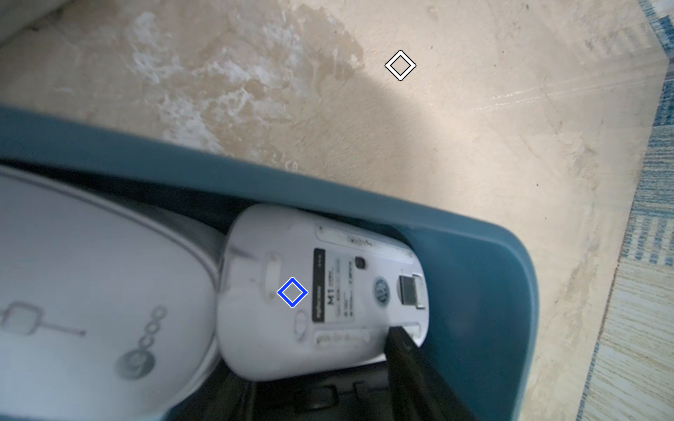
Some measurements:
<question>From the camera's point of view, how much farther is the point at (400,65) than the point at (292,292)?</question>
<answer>roughly 5.6 centimeters</answer>
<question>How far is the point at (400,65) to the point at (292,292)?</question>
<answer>roughly 11.9 centimeters</answer>
